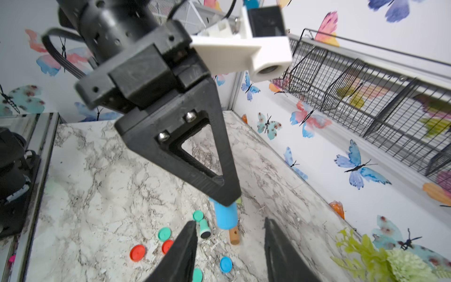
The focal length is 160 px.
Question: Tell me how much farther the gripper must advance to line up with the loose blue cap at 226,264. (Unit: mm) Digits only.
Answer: 127

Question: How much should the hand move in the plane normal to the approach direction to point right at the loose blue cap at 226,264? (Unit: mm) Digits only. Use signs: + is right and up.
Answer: -2, -283

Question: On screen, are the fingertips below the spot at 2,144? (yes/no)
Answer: Yes

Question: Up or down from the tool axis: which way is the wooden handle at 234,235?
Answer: down

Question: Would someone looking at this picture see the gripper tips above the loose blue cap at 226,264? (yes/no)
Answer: Yes

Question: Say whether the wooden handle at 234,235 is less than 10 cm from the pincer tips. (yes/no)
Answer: No

